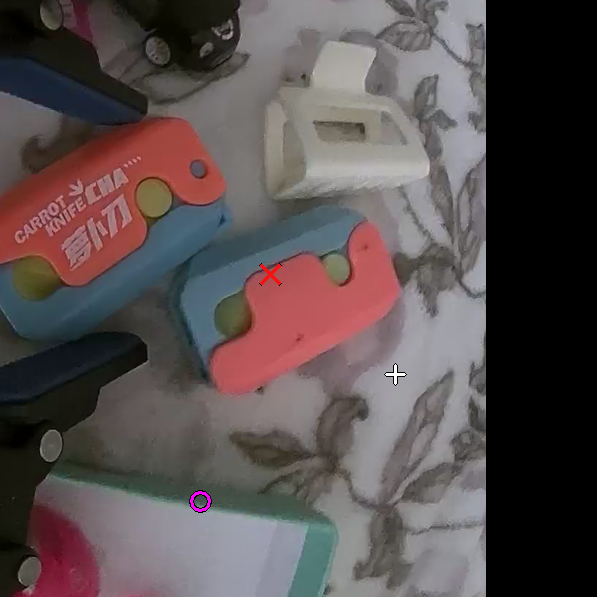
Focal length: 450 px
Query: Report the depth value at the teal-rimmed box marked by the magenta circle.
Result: about 4.4 in
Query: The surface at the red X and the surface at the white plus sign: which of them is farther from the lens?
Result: the surface at the white plus sign
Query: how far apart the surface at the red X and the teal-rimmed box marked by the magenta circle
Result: about 2.6 in
